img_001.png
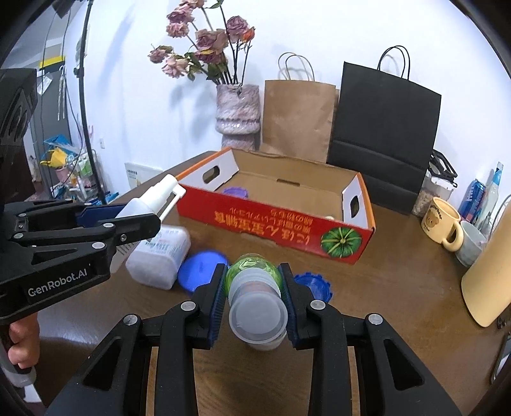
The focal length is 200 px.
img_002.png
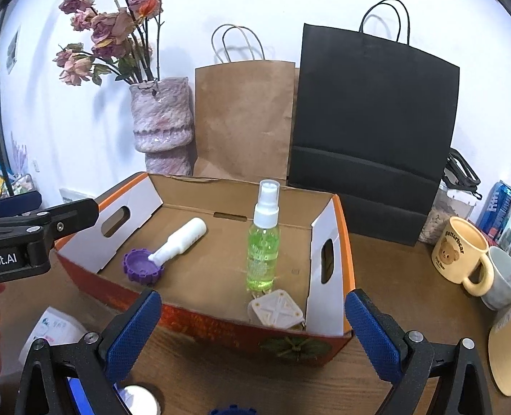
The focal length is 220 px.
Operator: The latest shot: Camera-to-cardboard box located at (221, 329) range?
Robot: 148 mm
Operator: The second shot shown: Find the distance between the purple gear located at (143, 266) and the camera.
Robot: 235 mm
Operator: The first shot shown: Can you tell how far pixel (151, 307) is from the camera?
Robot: 196 mm
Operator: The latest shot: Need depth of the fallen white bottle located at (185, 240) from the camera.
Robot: 278 mm
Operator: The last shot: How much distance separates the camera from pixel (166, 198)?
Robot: 382 mm
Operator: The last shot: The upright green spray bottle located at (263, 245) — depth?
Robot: 206 mm
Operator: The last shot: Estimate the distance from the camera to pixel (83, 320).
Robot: 175 mm
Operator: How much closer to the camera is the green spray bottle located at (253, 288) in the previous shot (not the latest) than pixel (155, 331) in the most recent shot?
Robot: 110 mm
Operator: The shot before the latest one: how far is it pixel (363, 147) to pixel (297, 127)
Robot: 178 mm
